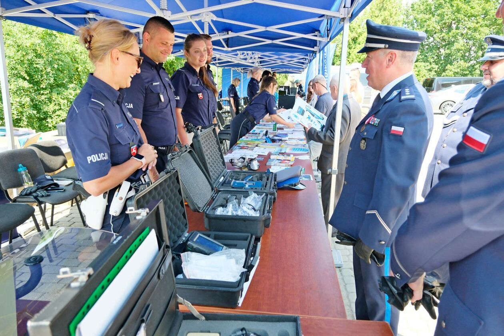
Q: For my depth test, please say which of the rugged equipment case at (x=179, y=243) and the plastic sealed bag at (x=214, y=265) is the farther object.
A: The rugged equipment case.
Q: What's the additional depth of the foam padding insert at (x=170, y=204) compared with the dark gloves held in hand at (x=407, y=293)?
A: 0.21 meters.
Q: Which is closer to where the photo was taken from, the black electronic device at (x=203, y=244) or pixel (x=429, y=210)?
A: Pixel (x=429, y=210).
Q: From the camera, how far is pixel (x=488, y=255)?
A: 0.85 meters.
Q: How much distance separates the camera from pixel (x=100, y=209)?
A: 1.37 meters.
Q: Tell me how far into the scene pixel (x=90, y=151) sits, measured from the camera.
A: 1.25 meters.
